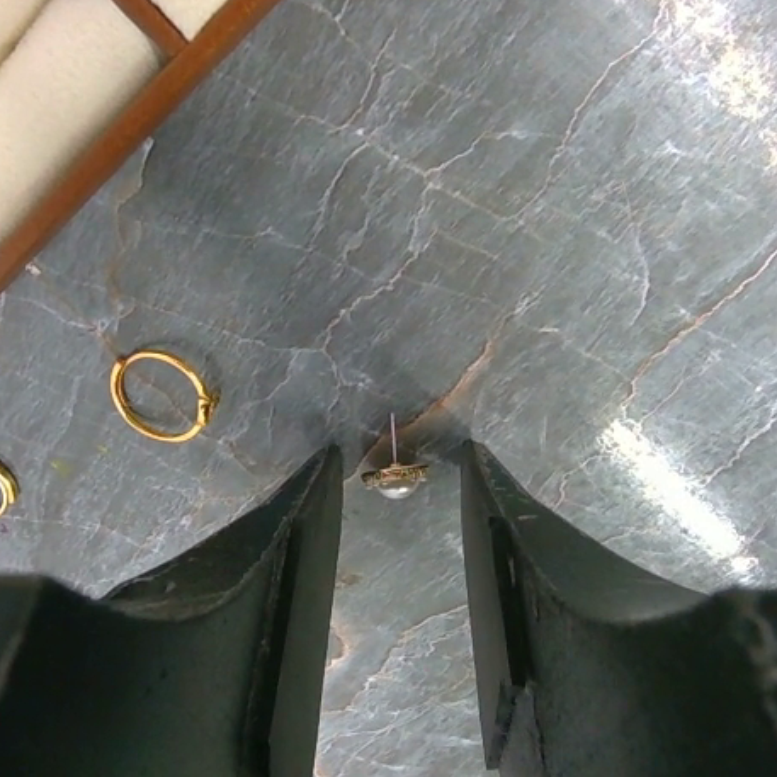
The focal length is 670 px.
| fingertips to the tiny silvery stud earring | 0.5 centimetres |
